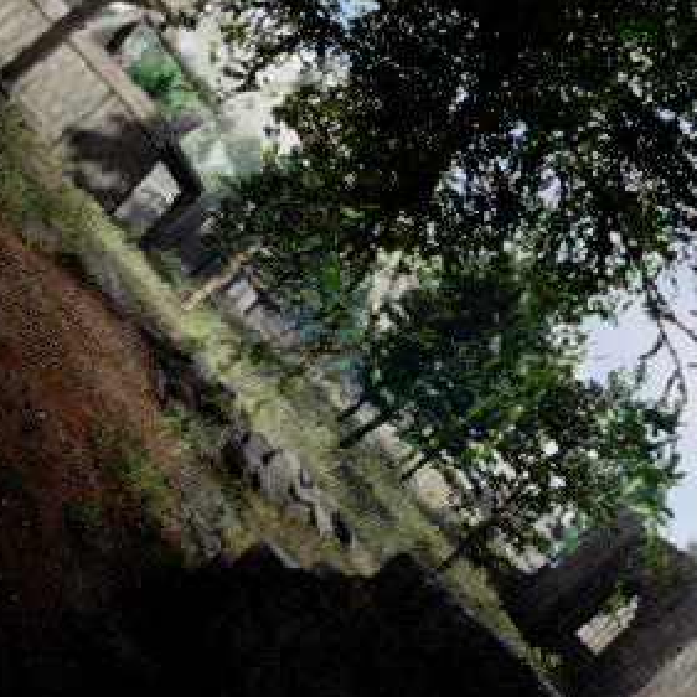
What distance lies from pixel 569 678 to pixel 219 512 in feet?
64.5

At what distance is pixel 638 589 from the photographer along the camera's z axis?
98.9 feet

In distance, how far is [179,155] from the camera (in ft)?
91.2

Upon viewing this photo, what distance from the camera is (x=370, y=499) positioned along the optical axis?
24.6m

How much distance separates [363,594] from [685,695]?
85.4 feet

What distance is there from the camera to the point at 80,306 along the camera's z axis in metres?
11.4

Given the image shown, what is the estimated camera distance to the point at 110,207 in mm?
27288

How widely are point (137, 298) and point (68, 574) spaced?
981 centimetres

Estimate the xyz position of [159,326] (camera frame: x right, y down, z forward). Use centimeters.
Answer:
(-396, -47, 1608)

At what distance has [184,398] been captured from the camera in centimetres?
1258

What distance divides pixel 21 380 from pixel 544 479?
17969mm

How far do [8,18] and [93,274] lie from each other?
17.9 meters

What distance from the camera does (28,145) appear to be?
2155 centimetres

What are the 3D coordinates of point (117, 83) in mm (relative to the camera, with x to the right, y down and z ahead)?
(-8182, -9353, 26940)

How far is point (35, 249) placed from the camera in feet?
37.1

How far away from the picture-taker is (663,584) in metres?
29.5

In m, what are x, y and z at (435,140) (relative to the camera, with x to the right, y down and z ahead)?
(0.23, -0.58, 2.21)
